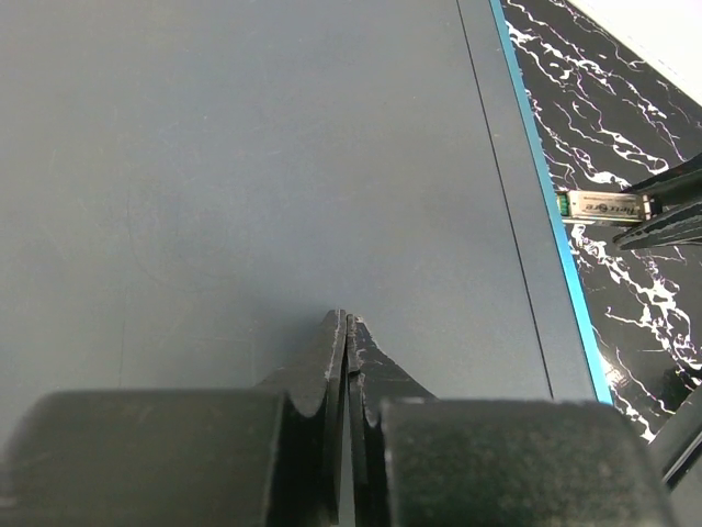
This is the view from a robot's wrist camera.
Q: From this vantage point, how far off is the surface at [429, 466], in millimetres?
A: The depth is 31 mm.
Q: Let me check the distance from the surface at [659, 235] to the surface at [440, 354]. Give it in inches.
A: The distance is about 5 in.
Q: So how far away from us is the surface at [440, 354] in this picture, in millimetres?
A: 153 mm or so.
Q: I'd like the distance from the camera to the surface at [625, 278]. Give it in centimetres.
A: Roughly 50 cm from the viewpoint.
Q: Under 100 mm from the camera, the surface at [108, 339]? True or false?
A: false
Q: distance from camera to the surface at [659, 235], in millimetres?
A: The depth is 196 mm.
